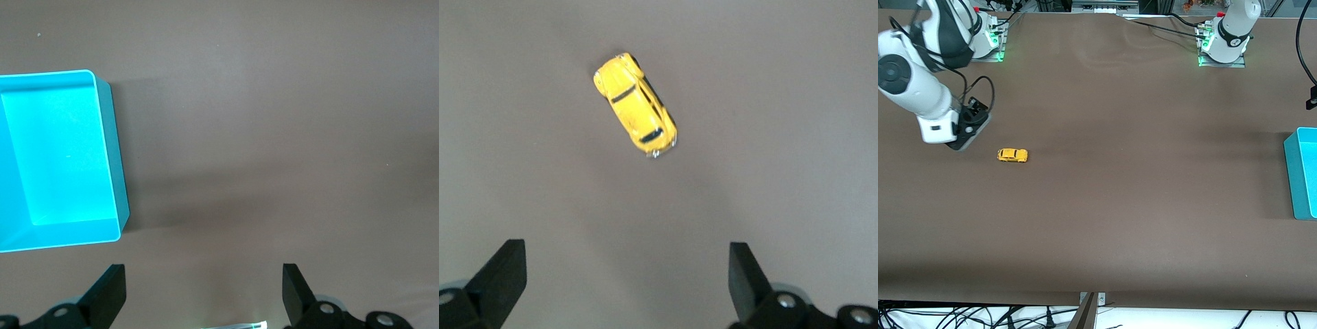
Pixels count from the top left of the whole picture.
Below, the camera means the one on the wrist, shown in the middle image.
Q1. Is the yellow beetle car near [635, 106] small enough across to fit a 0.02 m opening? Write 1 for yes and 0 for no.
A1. 0

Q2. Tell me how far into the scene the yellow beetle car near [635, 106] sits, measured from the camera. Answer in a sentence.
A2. The picture puts the yellow beetle car near [635, 106] at a depth of 0.333 m.

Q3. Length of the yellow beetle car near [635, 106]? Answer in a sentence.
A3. The estimate for the length of the yellow beetle car near [635, 106] is 0.107 m.

